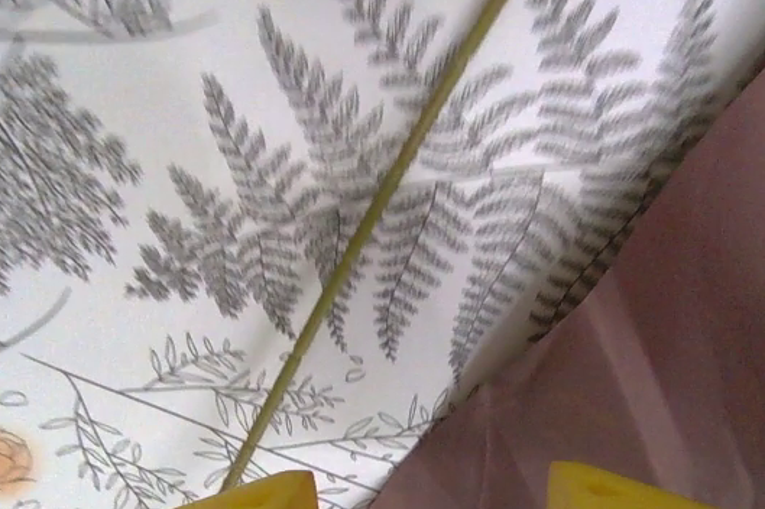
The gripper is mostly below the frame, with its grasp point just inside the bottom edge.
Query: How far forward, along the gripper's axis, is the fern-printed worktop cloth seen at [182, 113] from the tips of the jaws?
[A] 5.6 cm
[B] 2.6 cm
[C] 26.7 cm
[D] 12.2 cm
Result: A
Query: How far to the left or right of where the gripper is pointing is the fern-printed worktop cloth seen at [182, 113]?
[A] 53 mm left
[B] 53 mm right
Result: A
